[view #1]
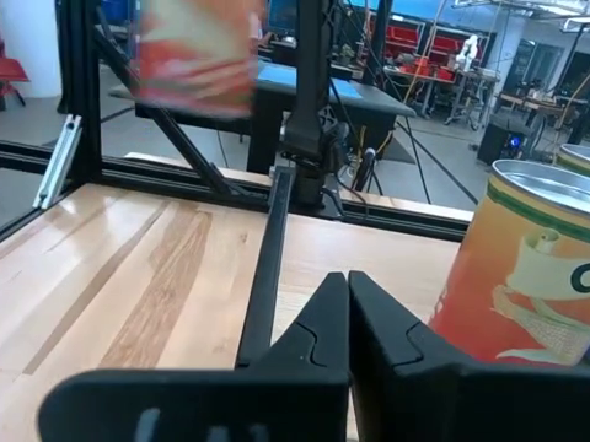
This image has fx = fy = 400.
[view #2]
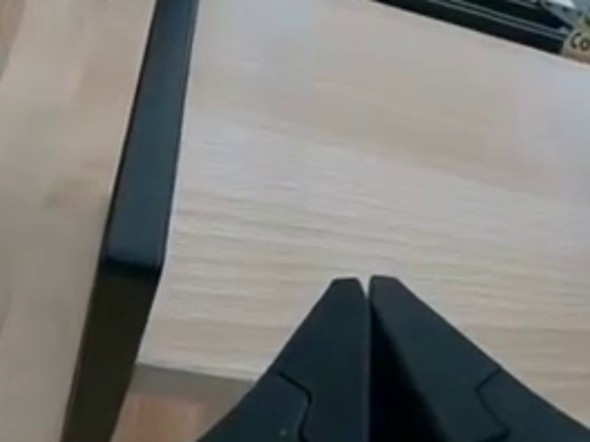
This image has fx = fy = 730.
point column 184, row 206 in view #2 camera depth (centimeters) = 18.2
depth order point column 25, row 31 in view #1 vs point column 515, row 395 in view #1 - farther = point column 25, row 31 in view #1
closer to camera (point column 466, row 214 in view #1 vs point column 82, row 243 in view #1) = point column 82, row 243 in view #1
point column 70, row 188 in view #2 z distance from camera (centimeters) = 37.5
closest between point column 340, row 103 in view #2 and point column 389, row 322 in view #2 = point column 389, row 322 in view #2
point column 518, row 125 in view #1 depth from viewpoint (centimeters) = 402.1
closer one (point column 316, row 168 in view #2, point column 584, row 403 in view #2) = point column 584, row 403 in view #2
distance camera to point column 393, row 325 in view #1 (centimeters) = 7.2
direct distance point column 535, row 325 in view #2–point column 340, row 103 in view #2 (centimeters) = 9.4
